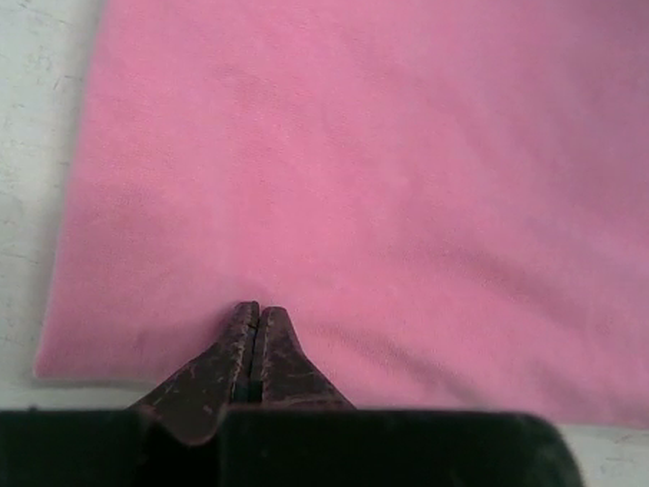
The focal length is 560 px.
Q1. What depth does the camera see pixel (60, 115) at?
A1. about 0.140 metres

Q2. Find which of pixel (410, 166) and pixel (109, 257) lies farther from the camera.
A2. pixel (410, 166)

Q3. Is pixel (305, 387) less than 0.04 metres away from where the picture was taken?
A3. no

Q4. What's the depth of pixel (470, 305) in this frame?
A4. about 0.169 metres

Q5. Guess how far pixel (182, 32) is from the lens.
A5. about 0.145 metres

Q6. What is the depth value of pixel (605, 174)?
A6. about 0.181 metres

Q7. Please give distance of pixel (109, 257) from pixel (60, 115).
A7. about 0.039 metres

